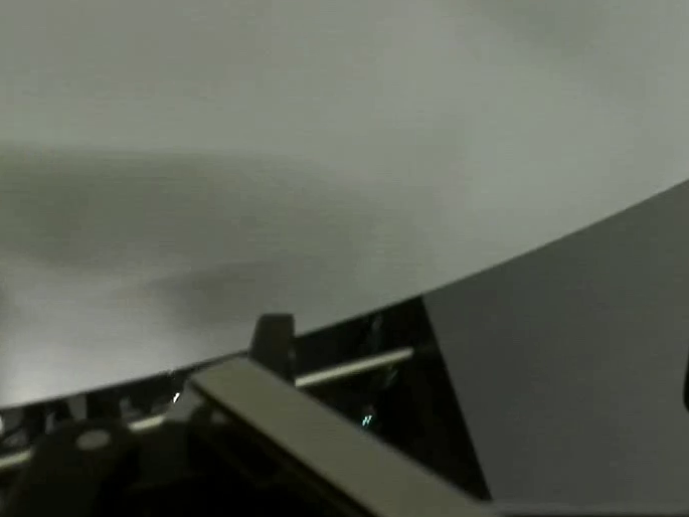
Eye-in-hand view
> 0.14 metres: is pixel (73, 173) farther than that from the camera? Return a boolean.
True
